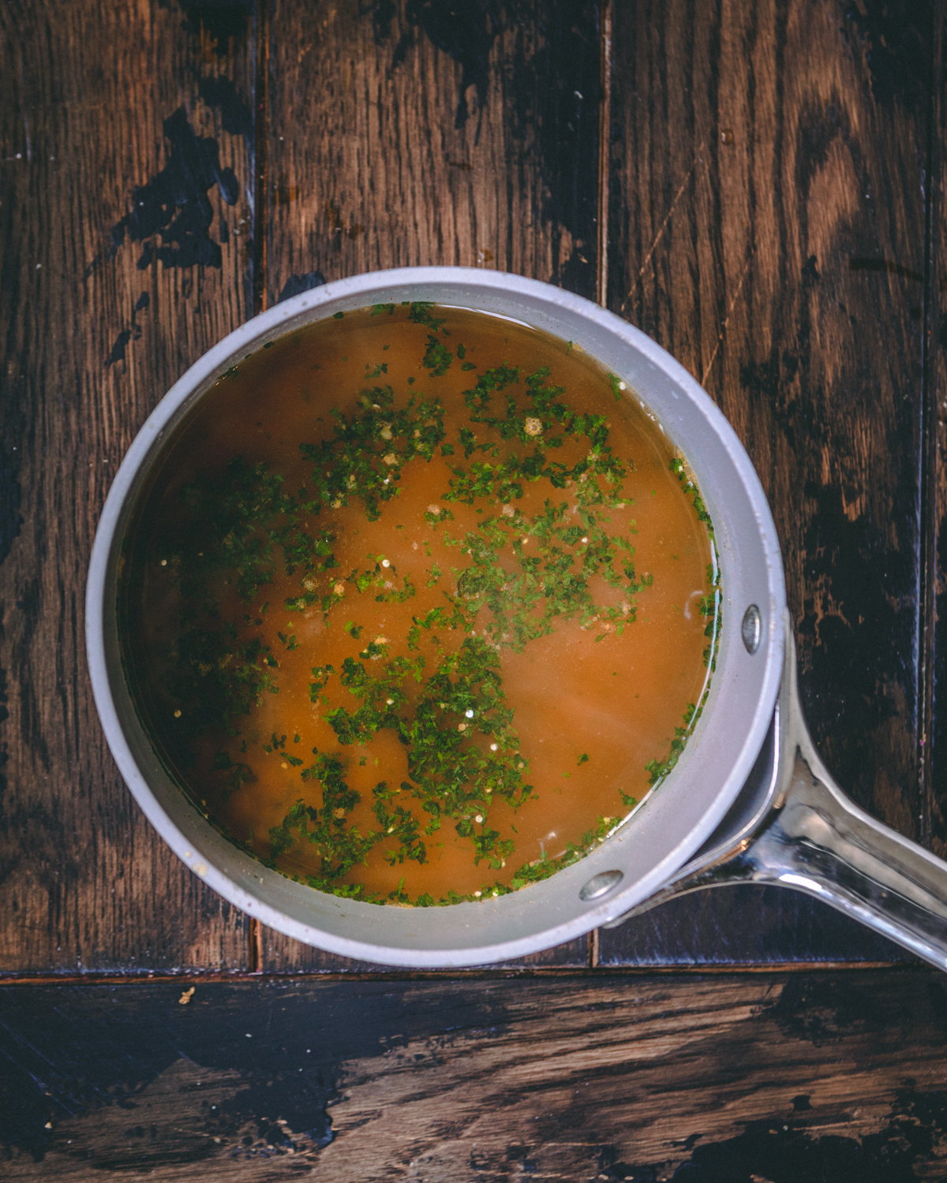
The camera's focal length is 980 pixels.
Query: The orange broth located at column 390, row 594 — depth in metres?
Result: about 0.301 metres
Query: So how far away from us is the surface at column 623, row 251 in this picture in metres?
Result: about 0.333 metres
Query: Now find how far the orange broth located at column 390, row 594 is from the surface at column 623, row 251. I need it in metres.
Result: about 0.143 metres
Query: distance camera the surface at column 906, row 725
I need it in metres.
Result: about 0.349 metres
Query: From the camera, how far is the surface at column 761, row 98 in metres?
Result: about 0.337 metres
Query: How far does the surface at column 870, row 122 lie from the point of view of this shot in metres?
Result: about 0.342 metres
